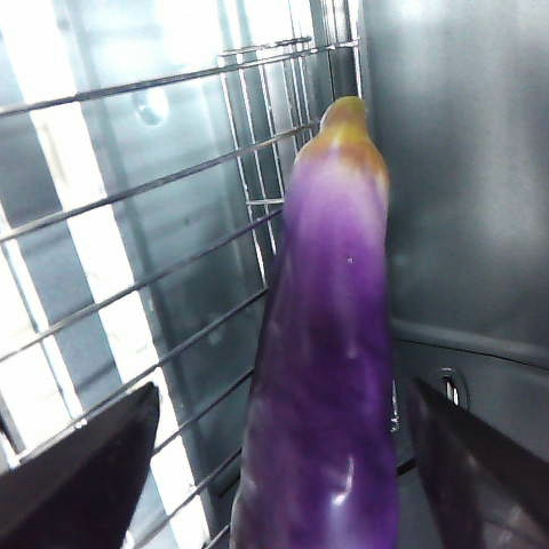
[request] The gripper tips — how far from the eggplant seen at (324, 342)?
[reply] 1.8 cm in a straight line.
